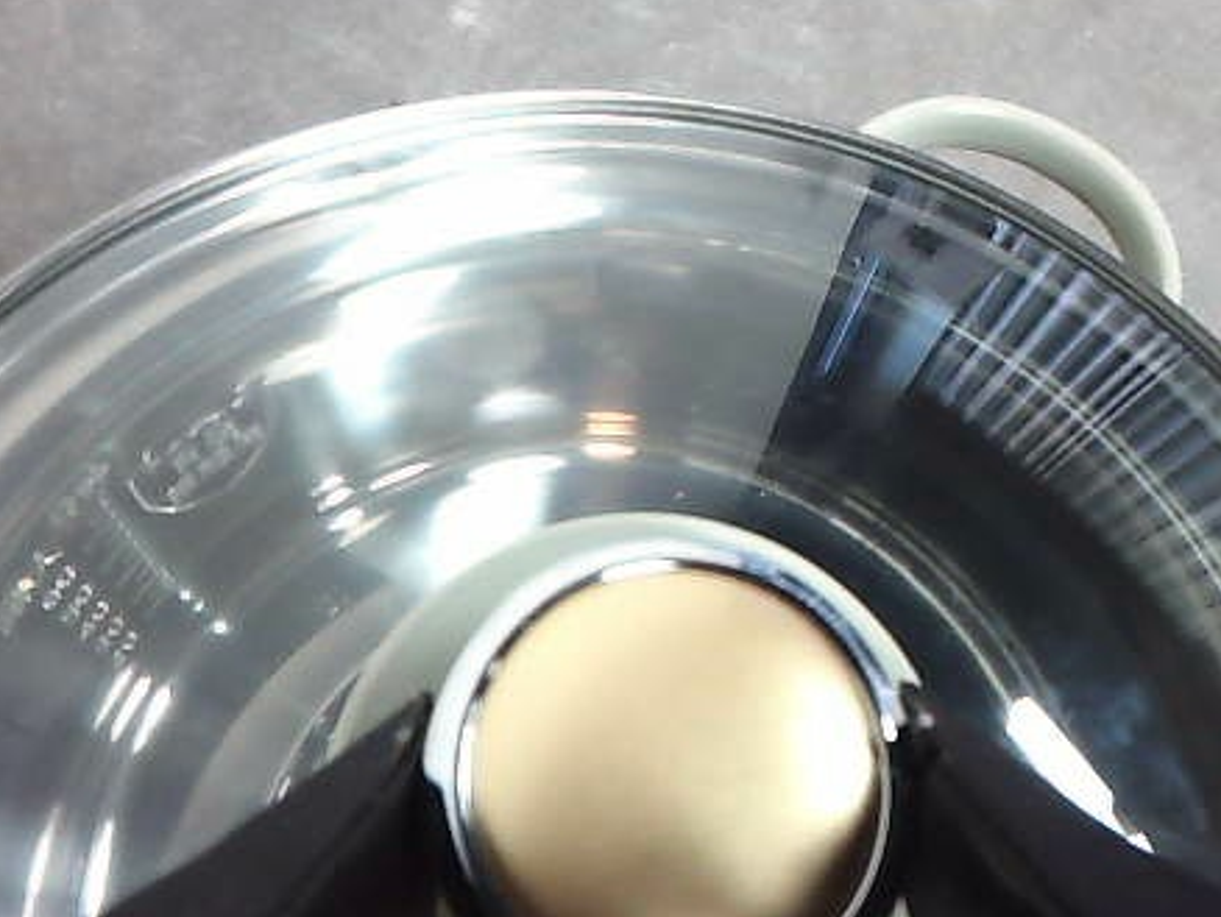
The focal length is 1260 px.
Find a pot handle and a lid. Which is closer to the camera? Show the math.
Pot handle: at (996, 126), depth ≈ 24.7 cm
Lid: at (98, 586), depth ≈ 20.5 cm
Comparison: 20.5 < 24.7
Closer to the camera: lid
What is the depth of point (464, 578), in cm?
14.5
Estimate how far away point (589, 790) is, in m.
0.105
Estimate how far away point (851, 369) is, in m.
0.240
